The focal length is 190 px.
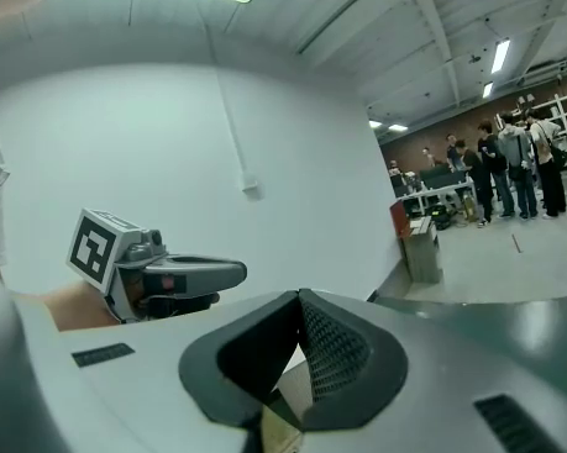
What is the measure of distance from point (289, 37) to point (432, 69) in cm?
260.5

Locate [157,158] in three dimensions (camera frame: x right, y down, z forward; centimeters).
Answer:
(-65.0, -32.7, 81.9)

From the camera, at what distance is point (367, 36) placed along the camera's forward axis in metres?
1.367

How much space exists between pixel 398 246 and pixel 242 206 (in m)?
2.005

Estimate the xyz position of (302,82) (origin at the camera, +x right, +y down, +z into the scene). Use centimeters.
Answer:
(16.6, -139.9, 148.6)

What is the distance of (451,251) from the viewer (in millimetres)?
2254

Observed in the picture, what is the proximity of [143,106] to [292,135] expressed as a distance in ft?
3.344

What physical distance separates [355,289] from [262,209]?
1.075 metres

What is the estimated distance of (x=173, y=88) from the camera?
2.813 ft

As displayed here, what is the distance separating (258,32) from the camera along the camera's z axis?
3.860ft

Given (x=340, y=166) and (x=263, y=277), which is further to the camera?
(x=340, y=166)

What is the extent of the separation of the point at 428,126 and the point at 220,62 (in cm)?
567.6

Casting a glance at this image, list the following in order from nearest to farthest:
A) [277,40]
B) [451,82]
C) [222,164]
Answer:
[222,164]
[277,40]
[451,82]

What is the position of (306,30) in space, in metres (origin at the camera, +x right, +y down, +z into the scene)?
(0.198, -1.873, 1.208)

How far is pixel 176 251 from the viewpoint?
2.785ft

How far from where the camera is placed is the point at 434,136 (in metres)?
3.935

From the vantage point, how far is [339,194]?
1.560 meters

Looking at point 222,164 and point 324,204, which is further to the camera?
point 324,204

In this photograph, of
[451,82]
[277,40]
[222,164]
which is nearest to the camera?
[222,164]

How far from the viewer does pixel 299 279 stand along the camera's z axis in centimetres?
123.0

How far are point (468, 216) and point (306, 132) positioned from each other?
387.8cm

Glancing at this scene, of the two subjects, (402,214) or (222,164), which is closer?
(222,164)

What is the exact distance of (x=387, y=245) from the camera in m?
1.940
